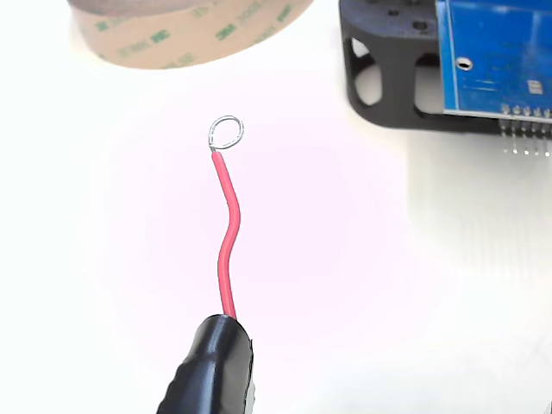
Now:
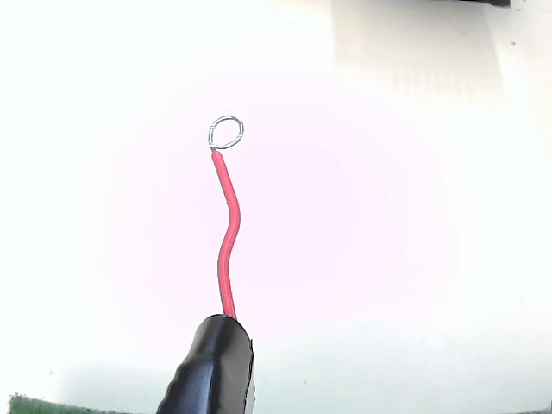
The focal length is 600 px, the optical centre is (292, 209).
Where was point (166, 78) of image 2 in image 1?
[258, 210]
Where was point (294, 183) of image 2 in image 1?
[370, 318]
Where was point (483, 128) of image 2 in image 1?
[540, 266]
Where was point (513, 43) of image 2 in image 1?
out of view
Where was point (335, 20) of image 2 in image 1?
[416, 157]
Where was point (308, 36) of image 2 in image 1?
[390, 174]
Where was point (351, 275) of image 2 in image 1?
[413, 401]
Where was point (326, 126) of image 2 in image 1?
[402, 265]
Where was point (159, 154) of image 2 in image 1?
[252, 284]
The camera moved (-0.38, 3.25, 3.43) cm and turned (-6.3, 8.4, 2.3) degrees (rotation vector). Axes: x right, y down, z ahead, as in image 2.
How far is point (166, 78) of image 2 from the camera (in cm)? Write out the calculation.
Match in image 1: (258, 210)
Lens distortion: too large to triangulate
Depth by eye ≈ 28.9 cm
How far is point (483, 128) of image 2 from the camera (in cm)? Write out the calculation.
Match in image 1: (540, 266)
Lens distortion: too large to triangulate
Depth by eye ≈ 27.2 cm
